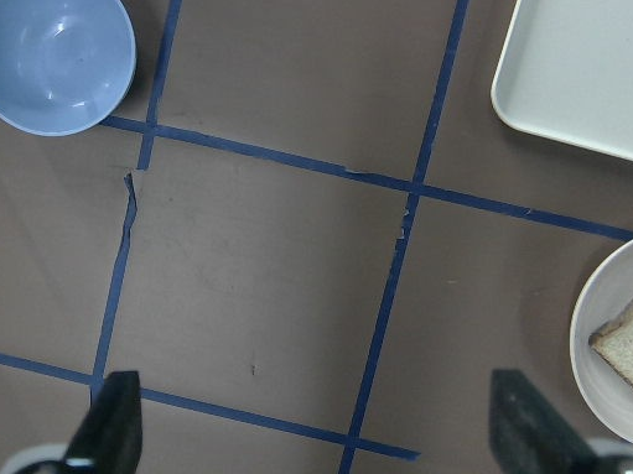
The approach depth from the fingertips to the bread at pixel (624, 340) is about 12.6 inches.
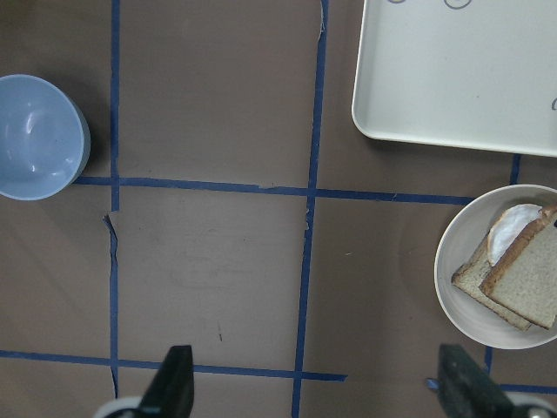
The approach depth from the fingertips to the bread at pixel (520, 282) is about 11.5 inches.
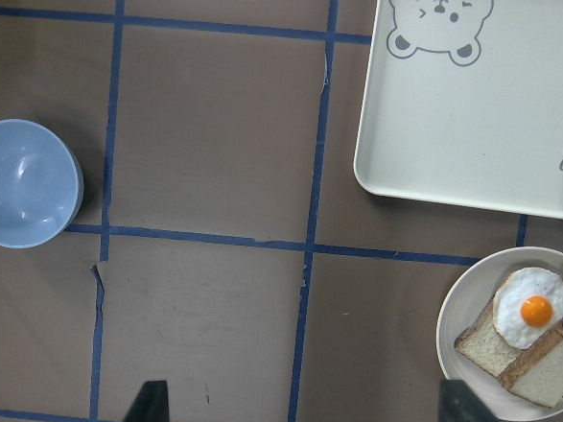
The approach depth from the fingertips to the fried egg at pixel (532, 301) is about 12.7 inches.
